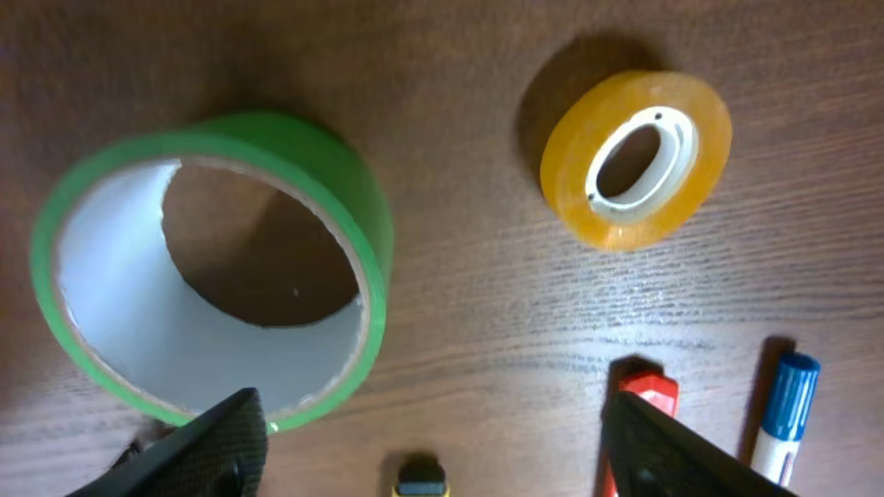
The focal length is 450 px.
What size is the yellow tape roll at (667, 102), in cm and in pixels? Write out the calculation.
Real span ≈ 5.3 cm
Opposite edges: (581, 98), (694, 211)
Apparent span = √((694 − 581)² + (211 − 98)²) = 160 px
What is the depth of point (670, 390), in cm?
18.8
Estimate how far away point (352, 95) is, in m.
0.146
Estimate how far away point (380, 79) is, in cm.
14.4
